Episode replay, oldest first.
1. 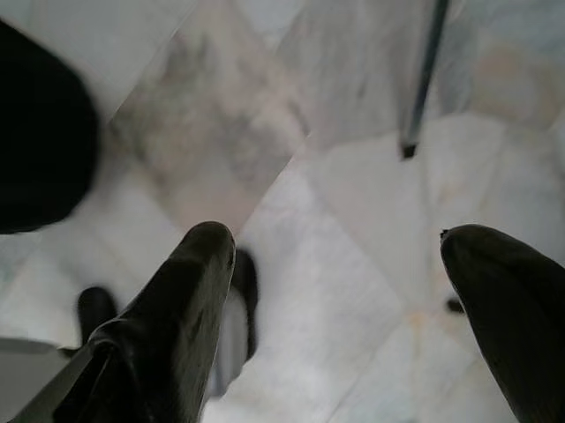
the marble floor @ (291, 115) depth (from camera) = 61.6 centimetres
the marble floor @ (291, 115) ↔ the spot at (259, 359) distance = 42.5 centimetres
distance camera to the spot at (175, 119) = 61.5 centimetres
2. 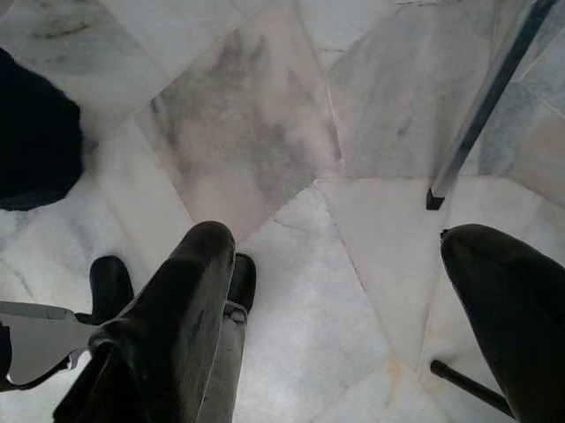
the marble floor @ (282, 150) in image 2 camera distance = 62.1 centimetres
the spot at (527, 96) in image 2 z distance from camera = 59.9 centimetres
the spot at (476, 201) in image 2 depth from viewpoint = 60.2 centimetres
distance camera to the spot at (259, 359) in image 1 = 60.5 centimetres
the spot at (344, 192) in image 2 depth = 61.6 centimetres
